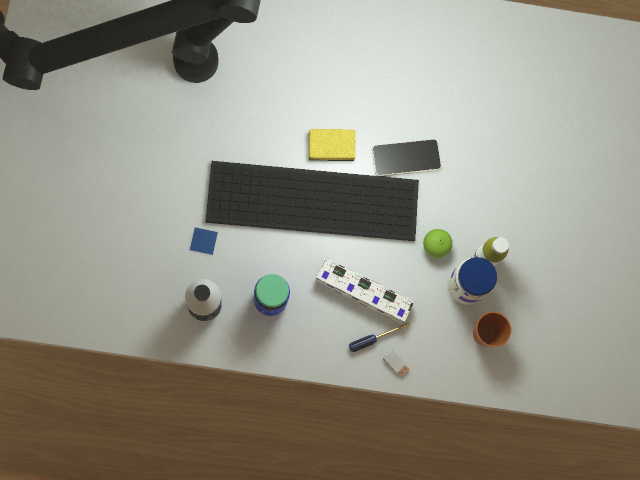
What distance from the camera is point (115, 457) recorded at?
2784 millimetres

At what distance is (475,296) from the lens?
2155mm

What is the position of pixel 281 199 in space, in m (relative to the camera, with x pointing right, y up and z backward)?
(-0.079, 0.083, -2.247)

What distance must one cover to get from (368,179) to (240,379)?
0.82 m

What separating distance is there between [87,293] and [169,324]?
177 millimetres

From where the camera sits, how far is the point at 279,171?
2.26m

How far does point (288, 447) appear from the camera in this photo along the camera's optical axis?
282.1 centimetres

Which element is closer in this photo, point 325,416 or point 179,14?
point 179,14

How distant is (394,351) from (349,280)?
17.0cm

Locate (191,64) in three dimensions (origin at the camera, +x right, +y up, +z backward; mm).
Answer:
(-265, 362, -2250)

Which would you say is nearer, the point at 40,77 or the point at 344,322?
the point at 40,77

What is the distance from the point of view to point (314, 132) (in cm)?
227.3

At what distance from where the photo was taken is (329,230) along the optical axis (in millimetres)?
2244

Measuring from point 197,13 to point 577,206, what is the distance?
2.987 ft

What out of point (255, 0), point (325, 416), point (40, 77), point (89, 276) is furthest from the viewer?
point (325, 416)

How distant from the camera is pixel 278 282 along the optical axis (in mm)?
2111

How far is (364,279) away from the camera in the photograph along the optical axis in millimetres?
2203
